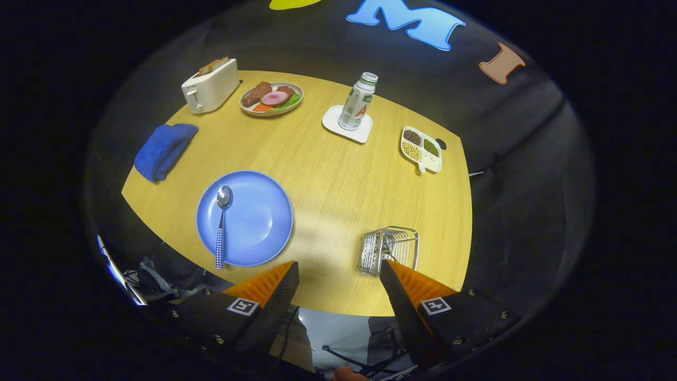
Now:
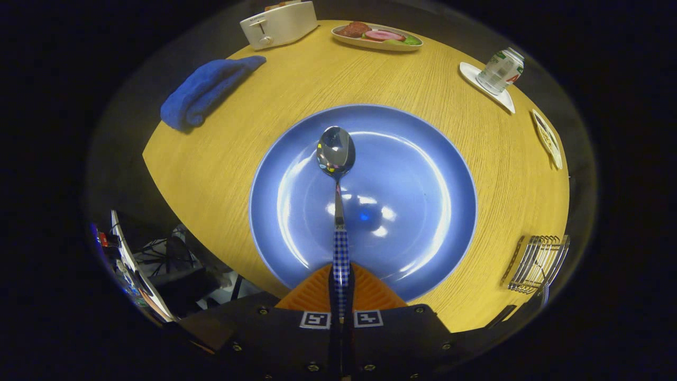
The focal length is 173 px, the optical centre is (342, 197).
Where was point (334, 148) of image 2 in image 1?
[222, 196]
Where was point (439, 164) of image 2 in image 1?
[272, 200]
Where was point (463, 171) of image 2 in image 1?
[281, 201]
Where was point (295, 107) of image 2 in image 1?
[211, 176]
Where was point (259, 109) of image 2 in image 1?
[195, 176]
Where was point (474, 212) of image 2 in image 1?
[287, 220]
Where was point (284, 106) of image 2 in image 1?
[206, 175]
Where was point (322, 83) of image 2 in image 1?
[224, 160]
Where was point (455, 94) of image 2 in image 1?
[300, 151]
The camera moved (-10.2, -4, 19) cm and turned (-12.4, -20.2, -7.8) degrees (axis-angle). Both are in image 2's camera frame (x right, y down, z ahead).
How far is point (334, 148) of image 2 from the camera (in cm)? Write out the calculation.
Same point in image 1: (222, 196)
Lens distortion: too large to triangulate
Depth ≈ 14.0 cm
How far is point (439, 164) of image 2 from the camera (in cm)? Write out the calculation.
Same point in image 1: (272, 200)
Lens distortion: too large to triangulate
Depth ≈ 13.9 cm
